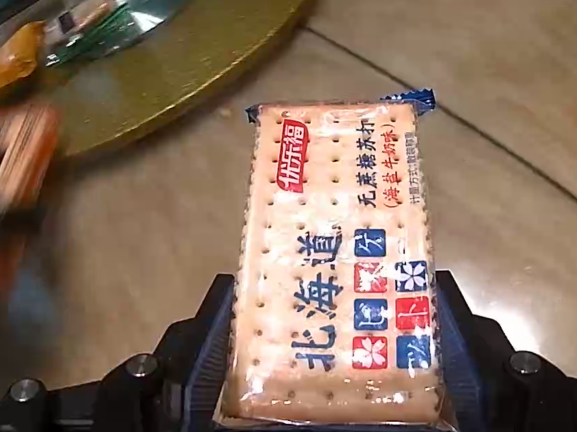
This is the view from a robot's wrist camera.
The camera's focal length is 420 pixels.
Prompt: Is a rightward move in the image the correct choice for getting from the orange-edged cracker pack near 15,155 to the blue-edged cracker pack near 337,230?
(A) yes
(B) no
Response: A

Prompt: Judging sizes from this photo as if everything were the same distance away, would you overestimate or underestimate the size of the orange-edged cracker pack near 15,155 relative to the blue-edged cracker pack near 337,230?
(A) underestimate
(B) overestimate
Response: A

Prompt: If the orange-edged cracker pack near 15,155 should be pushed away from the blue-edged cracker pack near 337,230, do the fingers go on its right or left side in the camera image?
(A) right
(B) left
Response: A

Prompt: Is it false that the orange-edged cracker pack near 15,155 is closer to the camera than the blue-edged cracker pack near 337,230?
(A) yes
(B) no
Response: A

